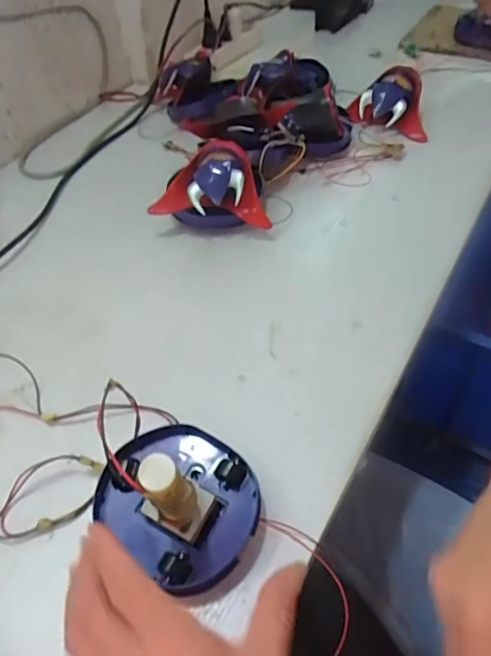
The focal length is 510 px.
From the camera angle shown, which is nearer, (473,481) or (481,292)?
(473,481)

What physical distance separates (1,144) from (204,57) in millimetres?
309

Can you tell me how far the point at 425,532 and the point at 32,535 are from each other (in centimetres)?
35.7

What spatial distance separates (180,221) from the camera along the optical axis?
57.3cm

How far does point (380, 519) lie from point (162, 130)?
0.589 metres

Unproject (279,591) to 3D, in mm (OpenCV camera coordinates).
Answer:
(17, 136, 262)

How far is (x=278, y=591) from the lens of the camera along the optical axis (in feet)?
0.858

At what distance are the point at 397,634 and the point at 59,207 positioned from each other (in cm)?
57.8

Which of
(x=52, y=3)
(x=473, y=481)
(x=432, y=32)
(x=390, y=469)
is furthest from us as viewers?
(x=432, y=32)

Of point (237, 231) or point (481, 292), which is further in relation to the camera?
point (481, 292)

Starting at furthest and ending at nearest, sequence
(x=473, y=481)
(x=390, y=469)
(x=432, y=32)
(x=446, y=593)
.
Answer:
(x=432, y=32), (x=473, y=481), (x=390, y=469), (x=446, y=593)

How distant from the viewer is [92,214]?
60.2cm

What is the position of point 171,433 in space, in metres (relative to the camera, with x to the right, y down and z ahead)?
(-0.054, 0.077, 0.371)

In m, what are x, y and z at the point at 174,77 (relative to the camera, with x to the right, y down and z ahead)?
(-0.099, -0.350, 0.721)

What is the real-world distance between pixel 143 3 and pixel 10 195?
1.191 ft

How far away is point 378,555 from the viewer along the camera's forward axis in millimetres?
516

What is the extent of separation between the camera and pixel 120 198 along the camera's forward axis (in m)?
0.625

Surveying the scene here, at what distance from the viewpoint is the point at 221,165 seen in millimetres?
536

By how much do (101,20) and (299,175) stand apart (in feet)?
1.353

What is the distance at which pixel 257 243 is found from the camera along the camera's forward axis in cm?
56.5

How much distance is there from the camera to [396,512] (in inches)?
20.49

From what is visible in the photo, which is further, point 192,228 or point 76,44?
point 76,44

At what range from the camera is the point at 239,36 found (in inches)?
34.21
